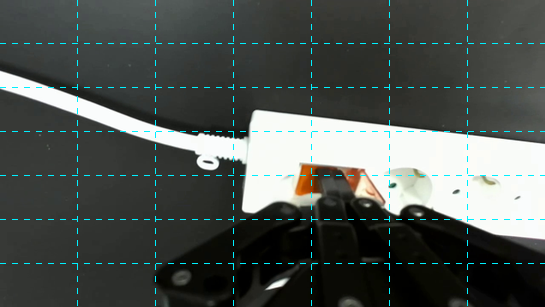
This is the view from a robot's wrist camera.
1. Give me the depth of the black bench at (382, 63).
0.180 meters.
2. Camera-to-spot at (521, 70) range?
Its depth is about 0.185 meters.
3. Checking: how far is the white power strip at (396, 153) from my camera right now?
The depth is 0.181 meters.
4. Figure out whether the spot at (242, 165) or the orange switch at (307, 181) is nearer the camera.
The orange switch at (307, 181), by the look of it.
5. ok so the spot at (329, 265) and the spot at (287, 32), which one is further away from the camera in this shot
The spot at (287, 32), it's more distant.
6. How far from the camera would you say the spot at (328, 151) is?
Its depth is about 0.178 meters.
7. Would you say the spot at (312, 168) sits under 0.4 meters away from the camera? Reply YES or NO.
YES.
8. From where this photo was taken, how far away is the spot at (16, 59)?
Around 0.170 meters.
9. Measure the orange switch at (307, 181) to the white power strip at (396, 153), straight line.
Best guess: 0.054 meters.
